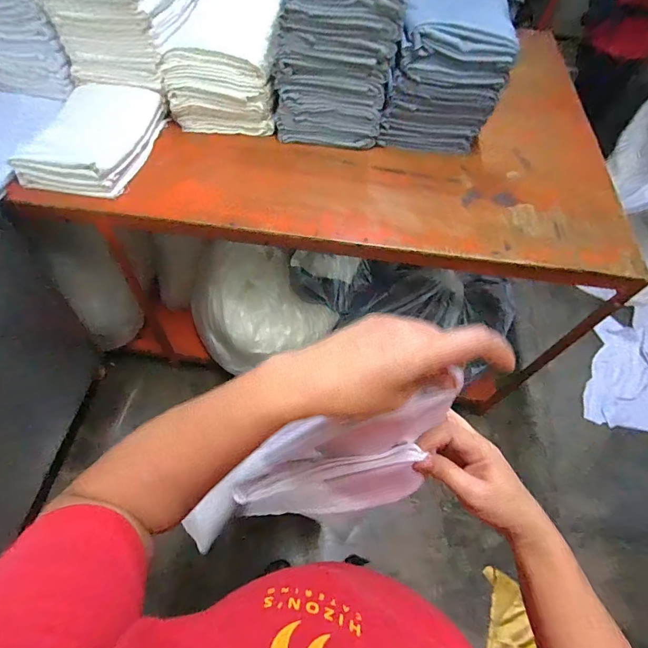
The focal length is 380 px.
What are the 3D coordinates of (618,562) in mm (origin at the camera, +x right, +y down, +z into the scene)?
(946, 783, 1303)

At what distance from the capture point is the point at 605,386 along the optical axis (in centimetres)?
168.6

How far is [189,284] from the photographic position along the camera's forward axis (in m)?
1.344

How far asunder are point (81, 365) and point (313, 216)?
3.413 feet

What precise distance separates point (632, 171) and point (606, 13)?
639mm

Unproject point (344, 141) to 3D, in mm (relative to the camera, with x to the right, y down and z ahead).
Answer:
(43, -470, 1030)

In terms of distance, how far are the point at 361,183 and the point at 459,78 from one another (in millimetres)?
294

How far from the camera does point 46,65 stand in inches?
39.14

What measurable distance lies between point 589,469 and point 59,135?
6.563ft

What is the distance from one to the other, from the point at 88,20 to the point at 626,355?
2.203m

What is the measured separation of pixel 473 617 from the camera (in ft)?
3.797

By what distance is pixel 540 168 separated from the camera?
1.087 m

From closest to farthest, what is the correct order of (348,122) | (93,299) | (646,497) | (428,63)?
(428,63) → (348,122) → (93,299) → (646,497)

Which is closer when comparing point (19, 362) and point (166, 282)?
point (19, 362)

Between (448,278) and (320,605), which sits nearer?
(320,605)

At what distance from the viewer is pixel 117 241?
1264mm

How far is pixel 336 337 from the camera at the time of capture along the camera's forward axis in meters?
0.276

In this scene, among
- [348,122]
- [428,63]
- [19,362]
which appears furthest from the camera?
[19,362]

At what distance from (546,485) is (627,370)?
0.670 meters

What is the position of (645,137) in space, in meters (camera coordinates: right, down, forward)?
(1.258, -0.735, 1.691)

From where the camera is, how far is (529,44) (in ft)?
4.073

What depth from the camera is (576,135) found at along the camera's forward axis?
46.45 inches
